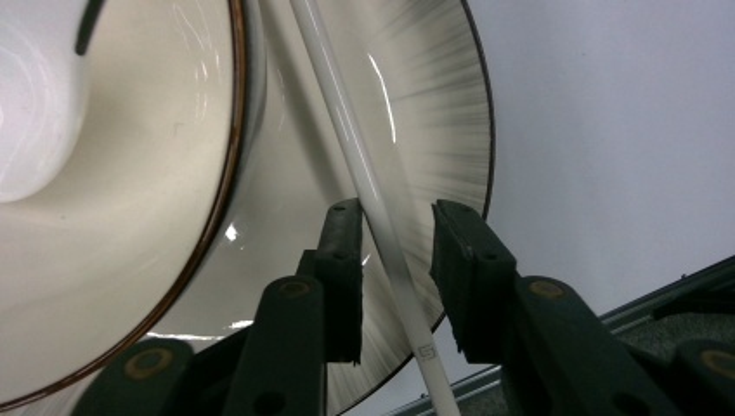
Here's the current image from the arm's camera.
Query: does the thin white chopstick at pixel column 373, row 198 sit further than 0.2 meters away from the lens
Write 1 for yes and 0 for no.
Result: 0
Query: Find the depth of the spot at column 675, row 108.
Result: 0.136 meters
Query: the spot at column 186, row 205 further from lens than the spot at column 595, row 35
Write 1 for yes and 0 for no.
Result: 0
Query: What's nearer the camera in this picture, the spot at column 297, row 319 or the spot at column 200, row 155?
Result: the spot at column 297, row 319
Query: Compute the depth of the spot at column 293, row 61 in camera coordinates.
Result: 0.114 meters
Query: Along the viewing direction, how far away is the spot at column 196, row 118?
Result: 0.102 meters
